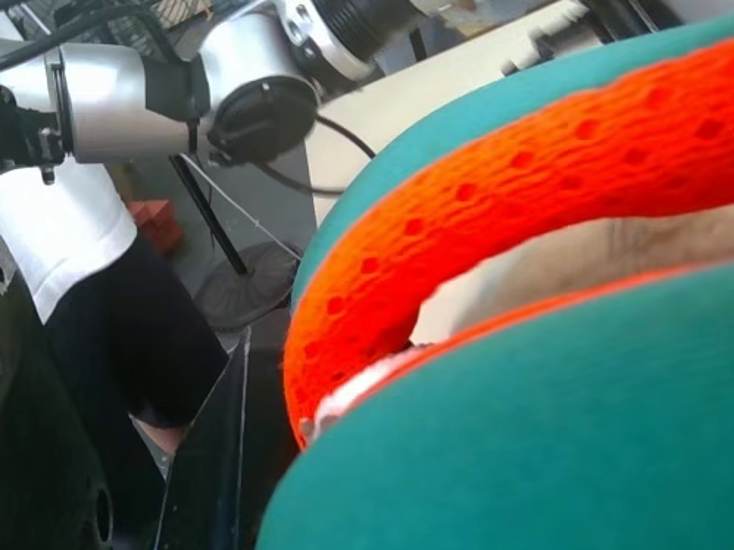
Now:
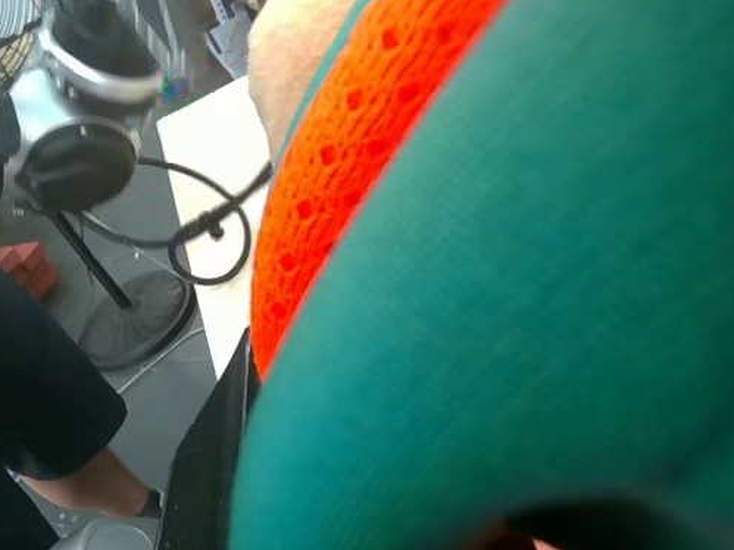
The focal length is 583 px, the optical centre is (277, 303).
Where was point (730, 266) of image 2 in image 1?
out of view
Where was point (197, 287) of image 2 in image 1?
hidden
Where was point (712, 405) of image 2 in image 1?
out of view
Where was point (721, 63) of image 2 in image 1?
out of view
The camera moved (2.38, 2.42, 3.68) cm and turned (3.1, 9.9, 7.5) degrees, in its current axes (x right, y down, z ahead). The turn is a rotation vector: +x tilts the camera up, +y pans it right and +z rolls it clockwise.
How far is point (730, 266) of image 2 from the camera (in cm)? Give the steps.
In image 1: out of view, so can't triangulate
Estimated depth ~ 4.5 cm
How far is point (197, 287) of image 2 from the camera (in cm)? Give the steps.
In image 1: hidden, so can't triangulate
Estimated depth ~ 52.1 cm
